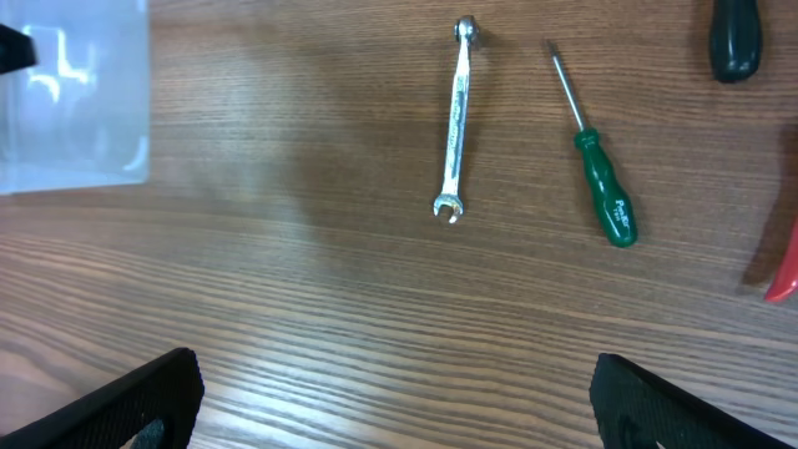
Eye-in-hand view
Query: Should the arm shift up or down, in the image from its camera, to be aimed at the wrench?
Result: Up
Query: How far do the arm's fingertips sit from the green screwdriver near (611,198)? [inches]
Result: 7.6 inches
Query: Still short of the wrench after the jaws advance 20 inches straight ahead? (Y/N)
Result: N
